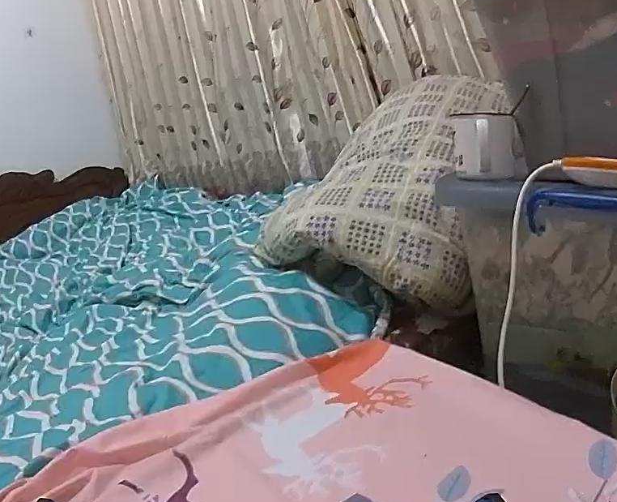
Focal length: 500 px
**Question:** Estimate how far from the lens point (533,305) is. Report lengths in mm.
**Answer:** 626 mm

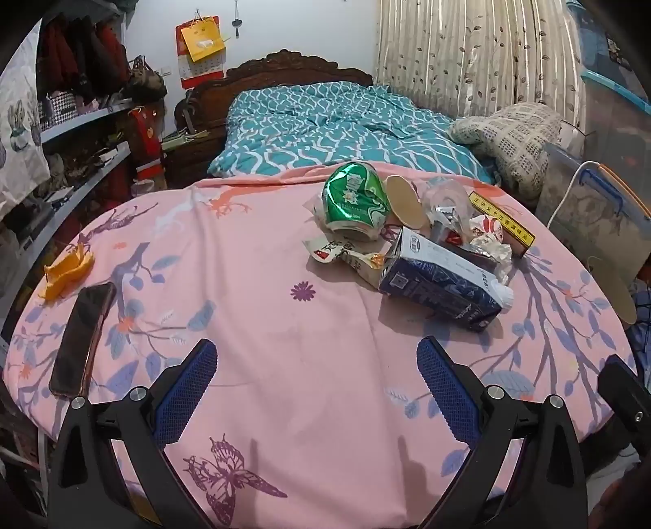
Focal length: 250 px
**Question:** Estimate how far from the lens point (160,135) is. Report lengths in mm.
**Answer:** 1542 mm

